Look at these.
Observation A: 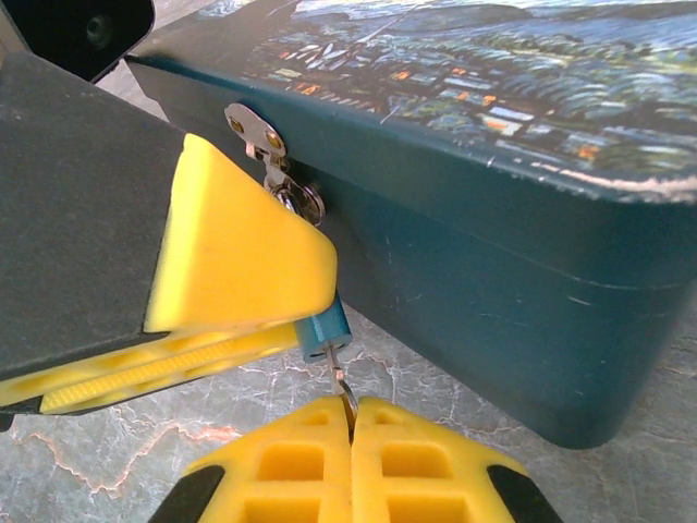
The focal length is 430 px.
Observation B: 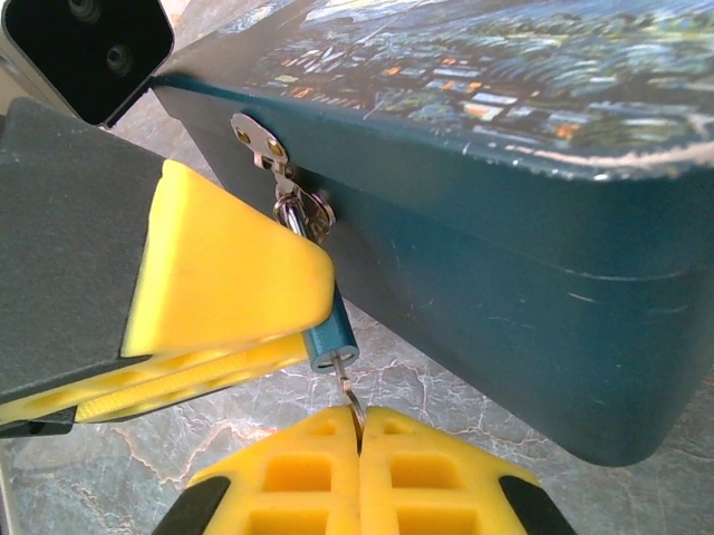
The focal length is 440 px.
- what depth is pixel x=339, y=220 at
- 108 mm
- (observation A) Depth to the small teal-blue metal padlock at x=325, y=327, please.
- 89 mm
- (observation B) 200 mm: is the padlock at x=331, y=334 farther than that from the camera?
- no
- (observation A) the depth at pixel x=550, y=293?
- 67 mm
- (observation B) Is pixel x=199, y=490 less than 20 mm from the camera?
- no
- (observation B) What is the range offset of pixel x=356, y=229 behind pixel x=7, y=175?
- 28 mm
